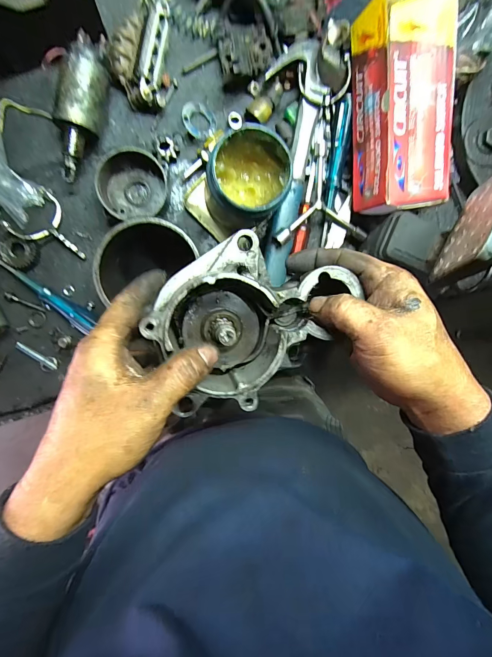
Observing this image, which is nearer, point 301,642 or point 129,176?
point 301,642

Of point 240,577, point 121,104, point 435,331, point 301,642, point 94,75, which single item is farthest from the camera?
point 121,104

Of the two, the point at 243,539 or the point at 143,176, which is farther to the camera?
the point at 143,176

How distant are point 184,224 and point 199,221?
0.020 m

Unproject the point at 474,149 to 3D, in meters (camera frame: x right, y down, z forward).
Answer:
(0.295, -0.230, 0.432)

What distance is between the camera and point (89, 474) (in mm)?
194

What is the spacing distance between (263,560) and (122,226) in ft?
0.988

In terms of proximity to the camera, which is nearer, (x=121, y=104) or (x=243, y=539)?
(x=243, y=539)

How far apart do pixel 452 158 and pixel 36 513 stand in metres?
0.579

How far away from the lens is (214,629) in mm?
161

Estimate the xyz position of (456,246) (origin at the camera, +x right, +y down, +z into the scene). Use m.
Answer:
(0.189, -0.073, 0.301)

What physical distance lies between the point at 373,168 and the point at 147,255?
0.300m

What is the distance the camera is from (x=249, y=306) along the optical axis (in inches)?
10.42

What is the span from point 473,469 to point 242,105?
0.463 m

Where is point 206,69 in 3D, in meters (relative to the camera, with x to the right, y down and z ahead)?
(-0.050, -0.327, 0.425)

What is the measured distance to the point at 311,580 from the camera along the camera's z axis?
178 millimetres

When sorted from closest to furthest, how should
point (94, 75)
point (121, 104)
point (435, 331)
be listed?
point (435, 331) < point (94, 75) < point (121, 104)

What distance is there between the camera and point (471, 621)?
157 millimetres

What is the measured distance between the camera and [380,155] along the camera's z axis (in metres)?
0.372

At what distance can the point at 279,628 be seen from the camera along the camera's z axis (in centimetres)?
16.0

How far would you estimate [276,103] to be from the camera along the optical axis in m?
0.423

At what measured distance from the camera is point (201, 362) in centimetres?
22.0

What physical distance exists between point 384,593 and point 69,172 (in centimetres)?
47.5
